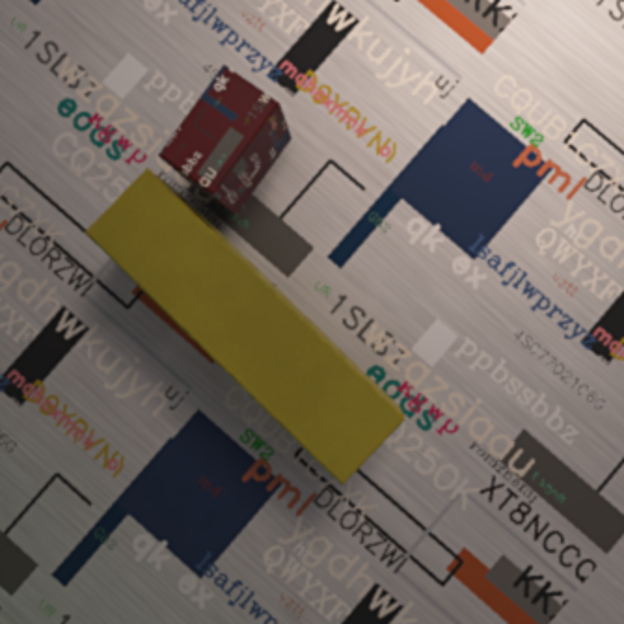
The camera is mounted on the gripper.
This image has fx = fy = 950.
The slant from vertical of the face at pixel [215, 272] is 90 degrees.
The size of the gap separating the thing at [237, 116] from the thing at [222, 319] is 5 millimeters.
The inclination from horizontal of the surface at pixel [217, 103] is 0 degrees.
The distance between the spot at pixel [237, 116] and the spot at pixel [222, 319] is 67 millimeters.
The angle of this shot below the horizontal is 87 degrees.
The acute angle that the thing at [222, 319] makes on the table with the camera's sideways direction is 44 degrees.
